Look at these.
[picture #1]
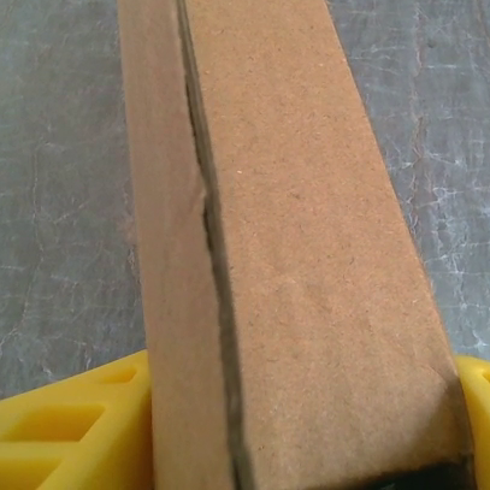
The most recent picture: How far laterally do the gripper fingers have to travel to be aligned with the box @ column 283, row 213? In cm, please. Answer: That's 0.4 centimeters left.
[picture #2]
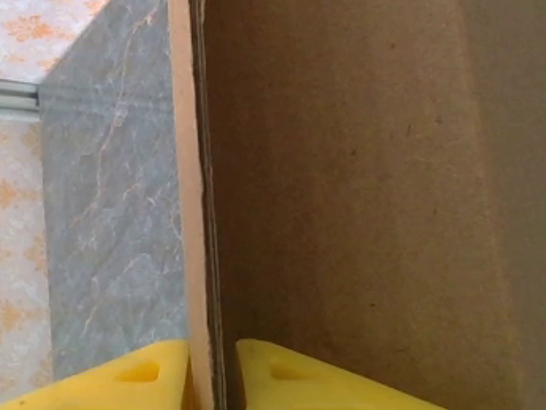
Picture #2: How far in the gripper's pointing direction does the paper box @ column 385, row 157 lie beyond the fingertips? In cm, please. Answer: Close to 2.1 centimeters.
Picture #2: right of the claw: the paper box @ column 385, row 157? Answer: Yep.
